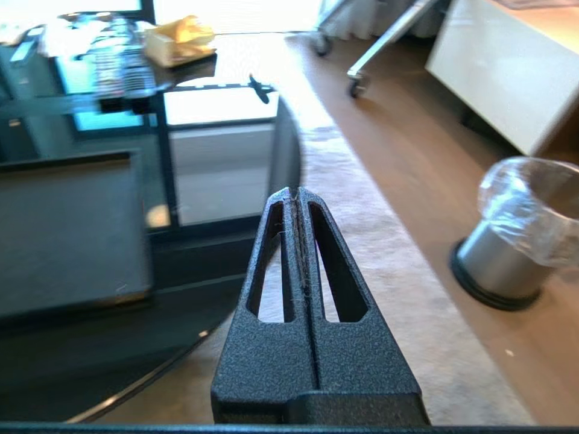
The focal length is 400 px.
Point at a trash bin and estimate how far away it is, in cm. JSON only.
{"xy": [558, 217], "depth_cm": 74.5}
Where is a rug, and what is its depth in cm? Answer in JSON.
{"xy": [470, 398], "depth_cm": 81.1}
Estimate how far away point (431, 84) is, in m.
1.76
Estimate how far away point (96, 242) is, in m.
0.43
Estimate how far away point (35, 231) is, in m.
0.44
